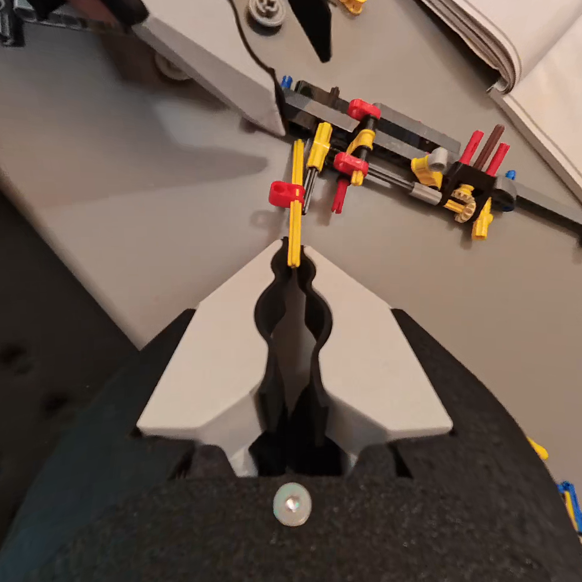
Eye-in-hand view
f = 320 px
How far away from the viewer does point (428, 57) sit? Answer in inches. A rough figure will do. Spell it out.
Seven inches.
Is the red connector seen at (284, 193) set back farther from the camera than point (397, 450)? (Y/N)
Y.
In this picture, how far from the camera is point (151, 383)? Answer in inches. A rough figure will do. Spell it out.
Three inches.
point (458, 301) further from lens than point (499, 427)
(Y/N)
Y.
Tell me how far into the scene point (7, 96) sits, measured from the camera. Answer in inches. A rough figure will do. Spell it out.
Five inches.
